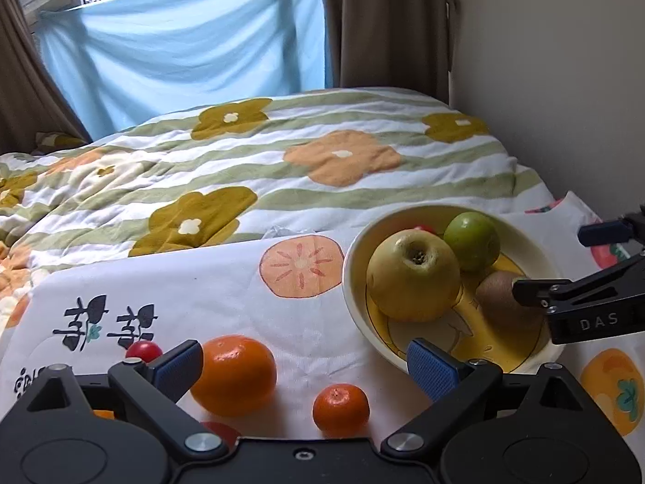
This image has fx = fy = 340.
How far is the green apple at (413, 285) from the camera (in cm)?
24.8
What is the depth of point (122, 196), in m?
0.82
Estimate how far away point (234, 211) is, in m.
0.69
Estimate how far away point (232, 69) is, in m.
1.30
